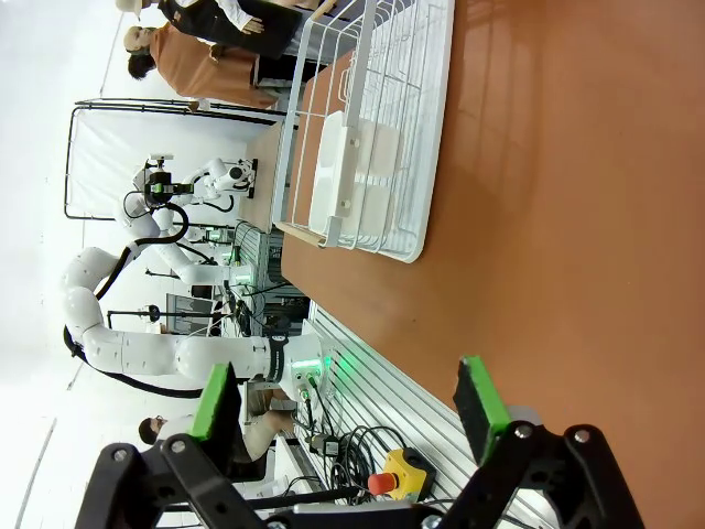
farther one between the surface at <452, 455> and the surface at <117, 30>: the surface at <117, 30>
measured distance the surface at <247, 333> to the surface at <492, 236>: 78 inches
spatial distance the surface at <15, 291> to the surface at <117, 30>: 110 inches
